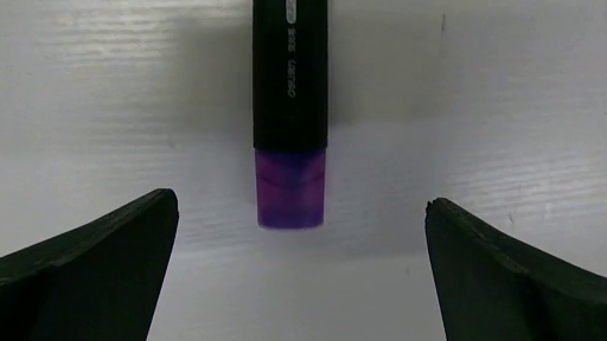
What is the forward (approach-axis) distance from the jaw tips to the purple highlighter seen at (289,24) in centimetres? around 5.1 centimetres
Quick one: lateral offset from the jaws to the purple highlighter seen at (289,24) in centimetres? left: 0.4 centimetres
